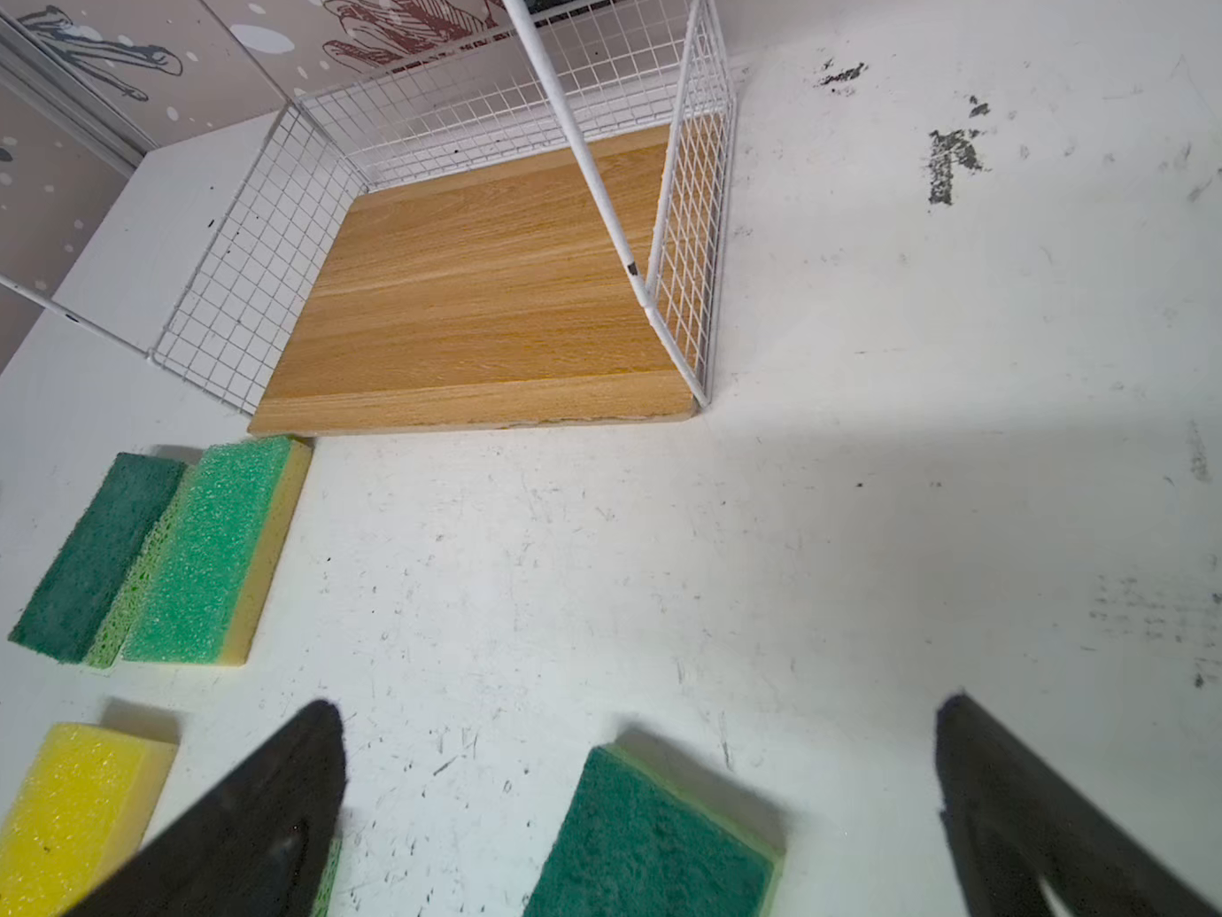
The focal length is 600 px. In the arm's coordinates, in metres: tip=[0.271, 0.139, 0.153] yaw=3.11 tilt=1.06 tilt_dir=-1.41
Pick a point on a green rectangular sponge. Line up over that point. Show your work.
Green rectangular sponge: at (65, 610)
Going straight down, the gripper lands at: (772, 758)
Gap right in the picture ≈ -0.401 m
Gap up in the picture ≈ 0.078 m
Picture right, in the arm's axes = (cos(yaw), sin(yaw)) = (cos(3.11), sin(3.11)) = (-1.000, 0.032)
Picture up, in the arm's axes = (-sin(yaw), cos(yaw)) = (-0.032, -1.000)
Move = gap right × picture right + gap up × picture up = -0.401 × (-1.000, 0.032) + 0.078 × (-0.032, -1.000) = (0.399, -0.091) m
Target = tip + move = (0.271, 0.139) + (0.399, -0.091) = (0.670, 0.048) m
Length of the move = √(0.399² + (-0.091)²) = 0.409 m
Lined up already (within 0.02 m)? 0.409 ≥ 0.02, so no
